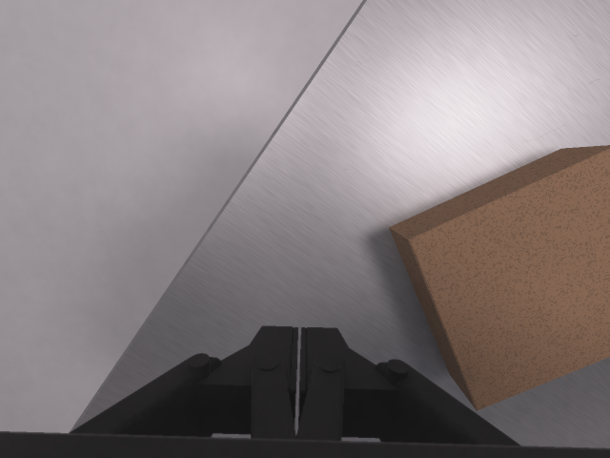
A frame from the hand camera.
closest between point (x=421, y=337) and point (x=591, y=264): point (x=591, y=264)
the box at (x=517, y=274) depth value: 15.6 cm
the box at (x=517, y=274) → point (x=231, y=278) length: 16.5 cm
